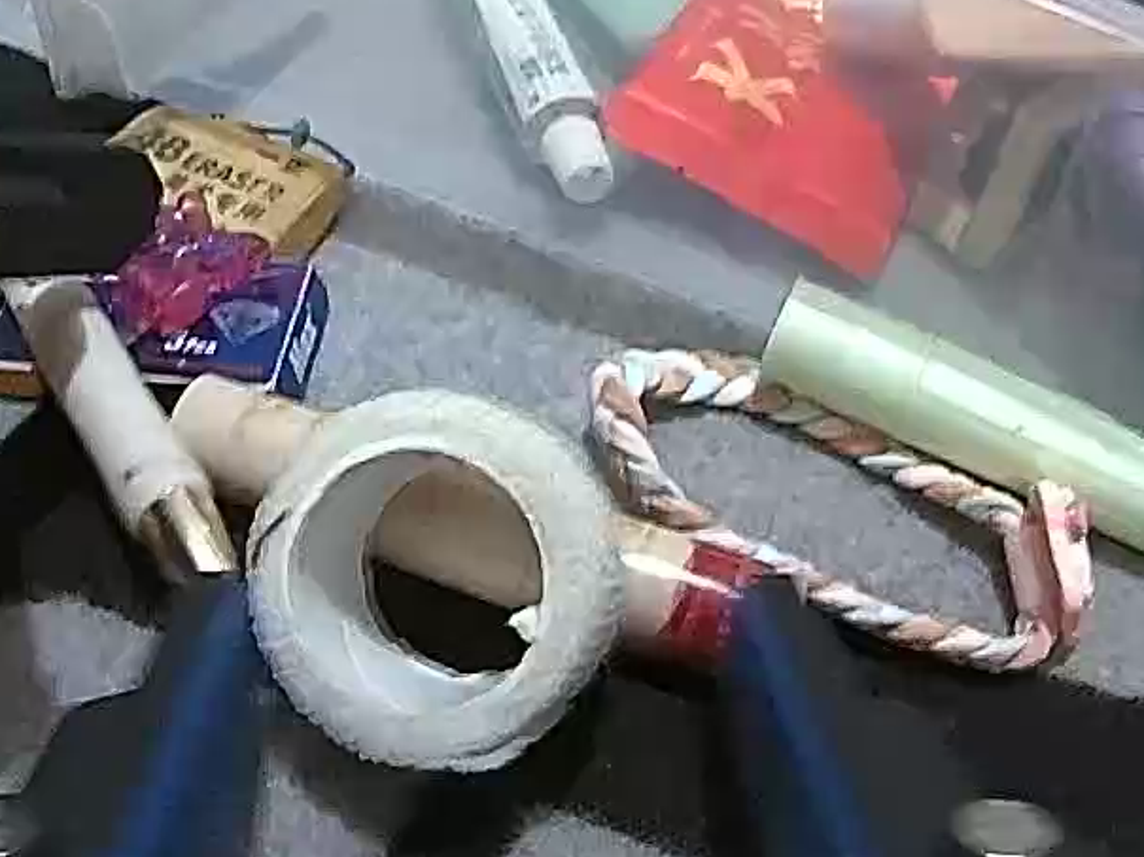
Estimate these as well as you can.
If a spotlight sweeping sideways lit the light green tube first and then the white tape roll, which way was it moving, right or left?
Left.
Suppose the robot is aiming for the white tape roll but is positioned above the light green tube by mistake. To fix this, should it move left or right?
Left.
